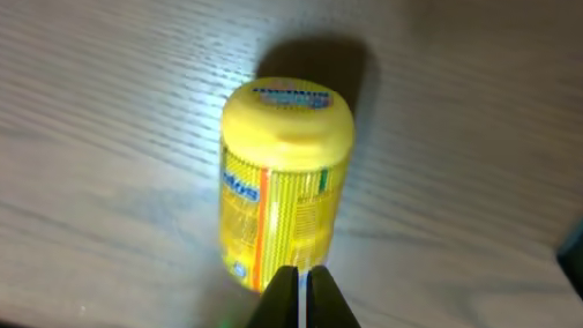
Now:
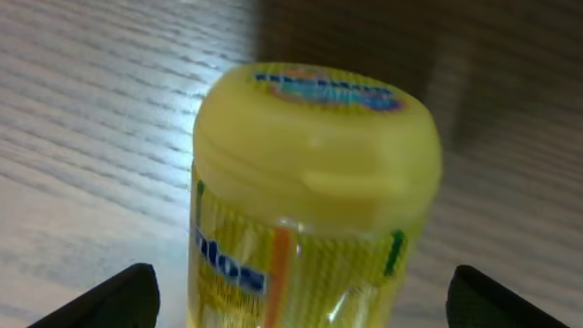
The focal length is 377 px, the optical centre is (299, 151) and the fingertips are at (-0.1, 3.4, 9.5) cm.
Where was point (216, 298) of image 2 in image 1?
[234, 207]
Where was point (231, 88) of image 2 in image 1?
[240, 96]
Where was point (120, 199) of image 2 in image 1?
[173, 161]
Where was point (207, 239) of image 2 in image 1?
[228, 175]
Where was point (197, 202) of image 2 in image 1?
[223, 157]
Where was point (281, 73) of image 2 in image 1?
[267, 86]
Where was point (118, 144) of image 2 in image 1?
[170, 125]
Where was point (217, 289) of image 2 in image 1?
[234, 201]
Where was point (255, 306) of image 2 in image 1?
[253, 208]
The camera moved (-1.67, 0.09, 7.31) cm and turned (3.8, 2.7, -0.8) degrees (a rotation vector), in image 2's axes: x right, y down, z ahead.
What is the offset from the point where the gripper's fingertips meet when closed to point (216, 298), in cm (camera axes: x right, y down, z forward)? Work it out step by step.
Same point in image 1: (234, 207)
Lens distortion: small
Corrected for the turn = (234, 207) rotated by (-3.8, -2.7, 0.8) degrees = (214, 232)
Disparity in y = 232 − 298 = -66 px
Pixels from centre = 232 − 151 = 81 px
Depth = (focal length × move down − pixels from centre × move ahead) / disparity = (377 × 0.09 − 81 × 7.31) / (-66) = (33.93 − 592.11) / (-66) = -558.18 / (-66) = 8.5 cm
Right of the camera = (x − centre x) × depth / focal length = (216 − 299) × 8.5 / 377 = -1.9 cm
Down from the camera = (y − centre y) × depth / focal length = (298 − 151) × 8.5 / 377 = 3.3 cm
From the fingertips = (right, down, depth) − fingertips = (-1.9, 3.3, 8.5) − (-0.1, 3.4, 9.5) = (-1.8, -0.1, -1.0) cm
If I closed now, would that point be between the fingertips? yes
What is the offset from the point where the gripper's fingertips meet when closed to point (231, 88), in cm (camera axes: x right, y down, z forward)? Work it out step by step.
Same point in image 1: (240, 96)
Lens distortion: small
Corrected for the turn = (240, 96) rotated by (-3.8, -2.7, 0.8) degrees = (223, 120)
Disparity in y = 120 − 88 = 32 px
Pixels from centre = 120 − 151 = -31 px
Depth = (focal length × move down − pixels from centre × move ahead) / disparity = (377 × 0.09 − (-31) × 7.31) / 32 = (33.93 − (-226.61)) / 32 = 260.54 / 32 = 8.1 cm
Right of the camera = (x − centre x) × depth / focal length = (231 − 299) × 8.1 / 377 = -1.5 cm
Down from the camera = (y − centre y) × depth / focal length = (88 − 151) × 8.1 / 377 = -1.4 cm
From the fingertips = (right, down, depth) − fingertips = (-1.5, -1.4, 8.1) − (-0.1, 3.4, 9.5) = (-1.4, -4.8, -1.4) cm
If I closed now, would that point be between the fingertips? no
